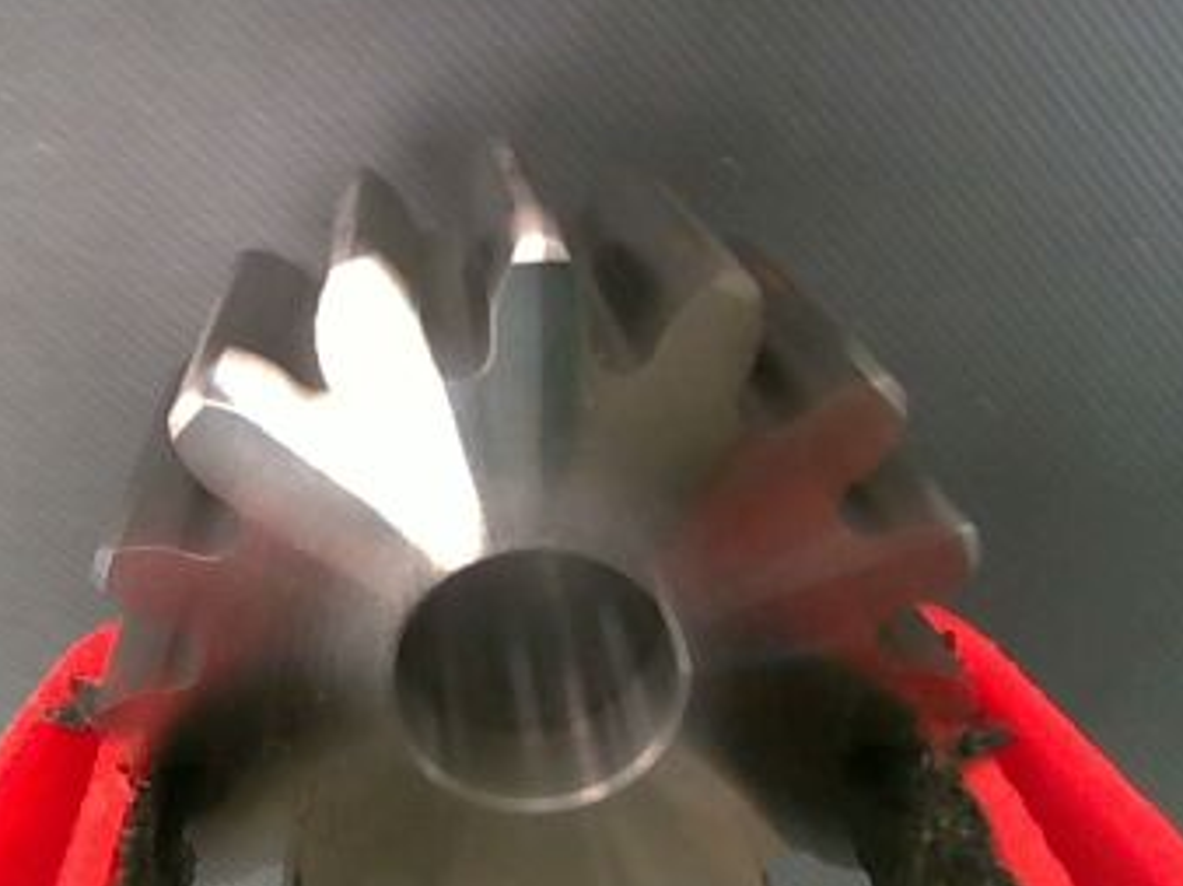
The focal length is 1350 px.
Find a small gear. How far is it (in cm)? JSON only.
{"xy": [495, 492], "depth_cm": 7.1}
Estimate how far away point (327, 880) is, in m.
0.077
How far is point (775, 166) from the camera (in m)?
0.124
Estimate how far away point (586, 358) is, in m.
0.070
